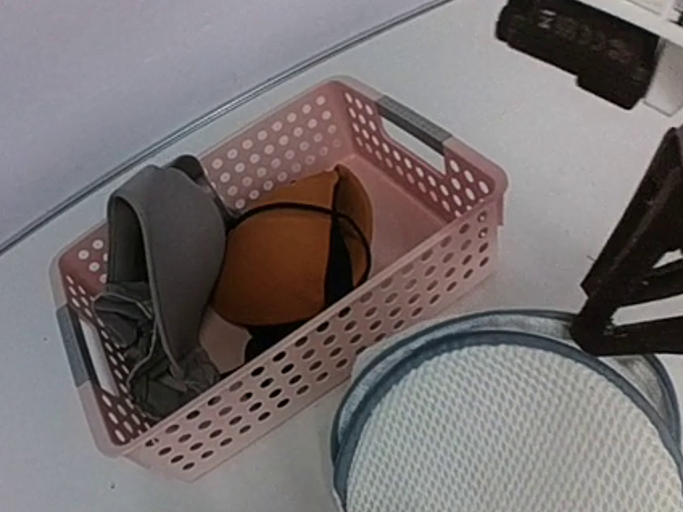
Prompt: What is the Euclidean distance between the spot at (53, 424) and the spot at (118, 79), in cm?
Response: Roughly 40.3 cm in a straight line.

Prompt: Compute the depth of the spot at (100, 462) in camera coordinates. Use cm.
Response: The spot at (100, 462) sits about 36.4 cm away.

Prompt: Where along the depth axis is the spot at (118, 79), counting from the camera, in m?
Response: That's 0.594 m.

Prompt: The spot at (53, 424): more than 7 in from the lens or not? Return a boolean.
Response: true

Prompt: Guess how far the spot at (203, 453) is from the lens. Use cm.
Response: That's 32.1 cm.

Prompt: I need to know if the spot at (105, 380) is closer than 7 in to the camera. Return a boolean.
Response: false

